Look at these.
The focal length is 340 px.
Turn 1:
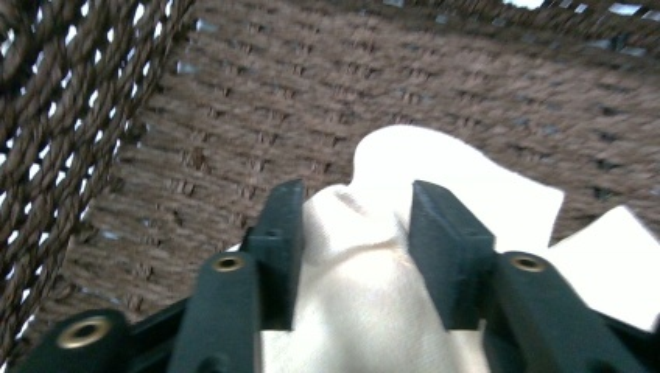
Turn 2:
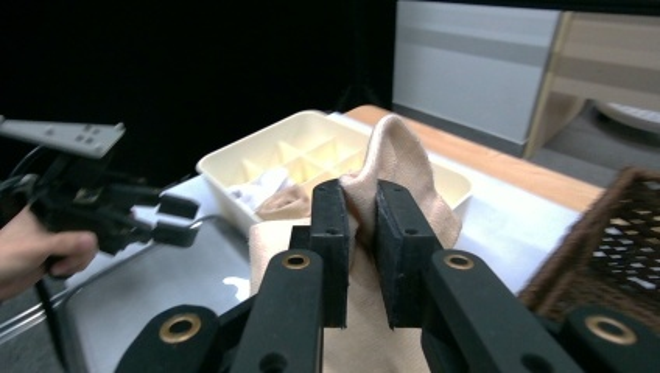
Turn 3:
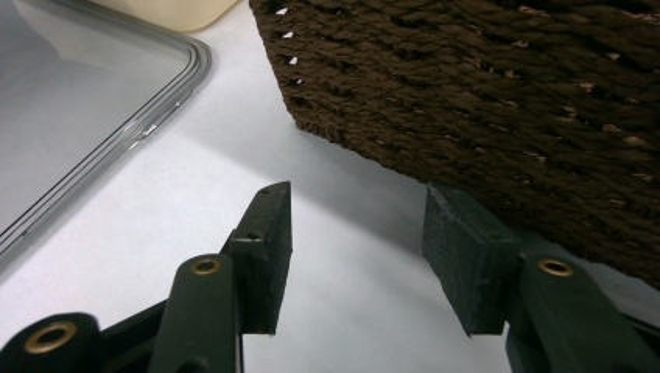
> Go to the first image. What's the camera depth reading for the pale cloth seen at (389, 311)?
I'd say 91 mm.
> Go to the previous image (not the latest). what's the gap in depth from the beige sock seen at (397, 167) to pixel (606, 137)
Roughly 1401 mm farther from the camera.
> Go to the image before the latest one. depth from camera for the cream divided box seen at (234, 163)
It's 473 mm away.
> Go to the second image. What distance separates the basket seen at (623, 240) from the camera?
Somewhere near 299 mm.
